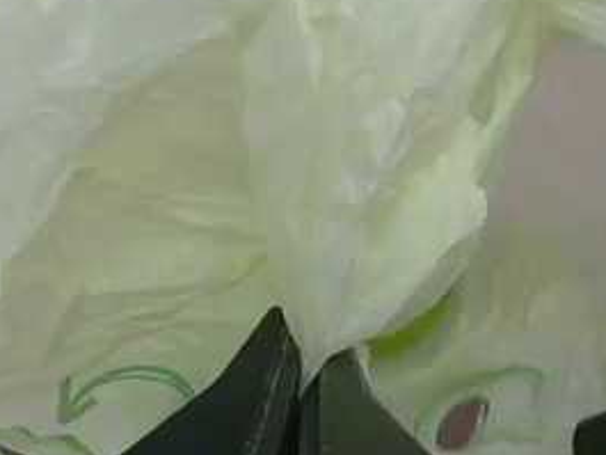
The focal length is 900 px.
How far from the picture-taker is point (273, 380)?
110mm

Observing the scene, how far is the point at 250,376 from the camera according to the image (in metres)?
0.11

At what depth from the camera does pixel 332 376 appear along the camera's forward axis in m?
0.11

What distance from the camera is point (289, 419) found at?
0.10 m
